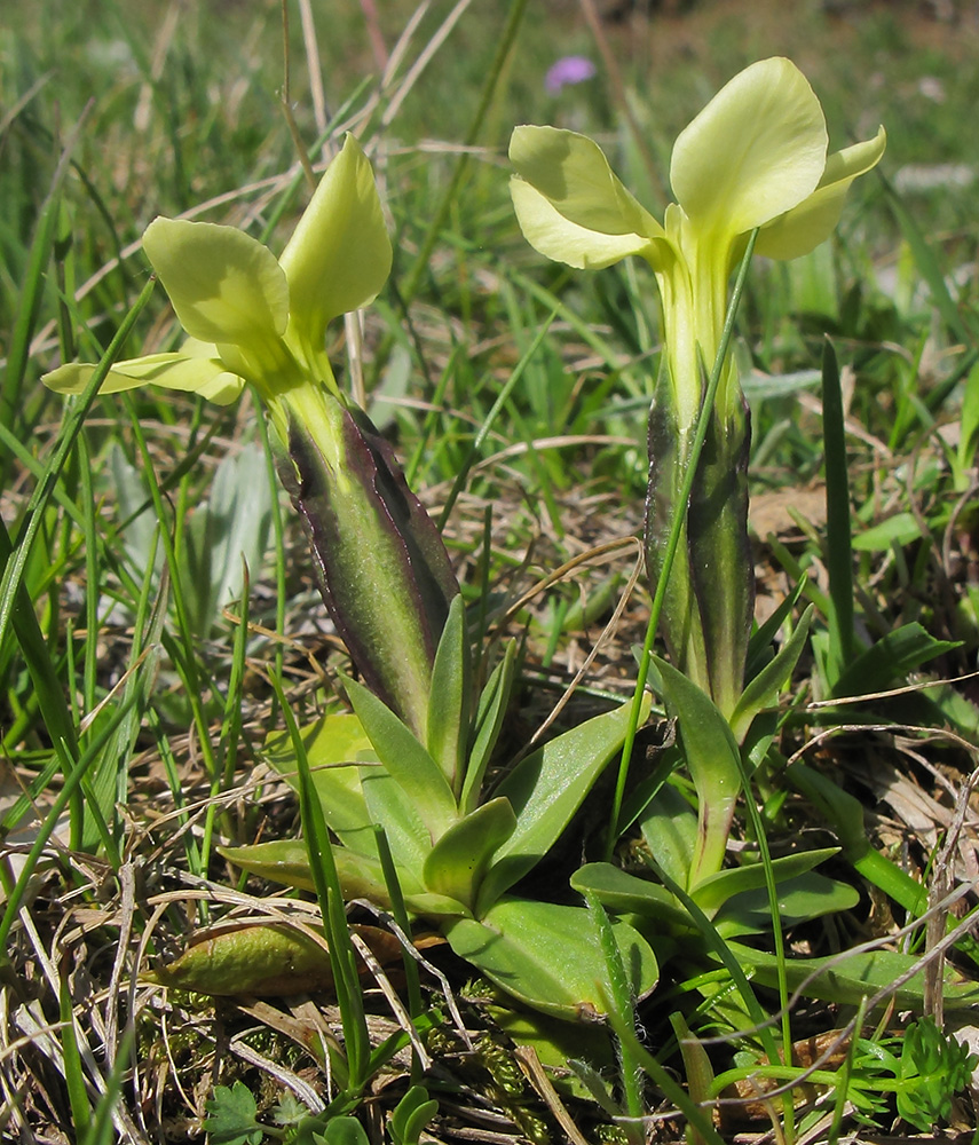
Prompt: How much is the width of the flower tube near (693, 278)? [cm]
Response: 2.2 cm

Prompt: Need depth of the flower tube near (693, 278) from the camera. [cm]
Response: 11.7 cm

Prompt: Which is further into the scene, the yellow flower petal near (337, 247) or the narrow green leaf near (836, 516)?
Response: the narrow green leaf

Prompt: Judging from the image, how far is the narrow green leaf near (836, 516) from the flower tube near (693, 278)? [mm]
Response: 29 mm

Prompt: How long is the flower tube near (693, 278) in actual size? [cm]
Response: 4.7 cm

